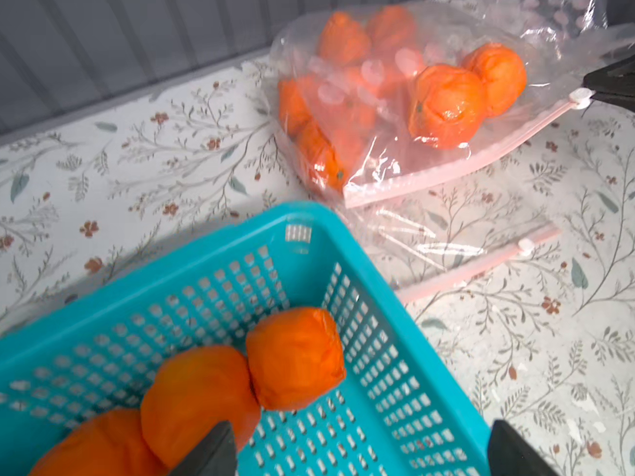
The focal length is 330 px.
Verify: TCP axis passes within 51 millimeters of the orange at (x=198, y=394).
nope
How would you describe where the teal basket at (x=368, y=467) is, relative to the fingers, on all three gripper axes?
From the current fingertip position, the teal basket is reached by moving 6 millimeters to the right, 164 millimeters down and 92 millimeters forward.
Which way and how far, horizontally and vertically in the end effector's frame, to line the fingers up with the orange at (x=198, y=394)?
To center the orange at (x=198, y=394) on the tool axis, the gripper moves 97 millimeters to the left and 75 millimeters down.
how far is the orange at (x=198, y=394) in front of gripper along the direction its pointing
Ignoring sideways offset, the orange at (x=198, y=394) is ahead of the fingertips along the tool axis by 79 millimeters.
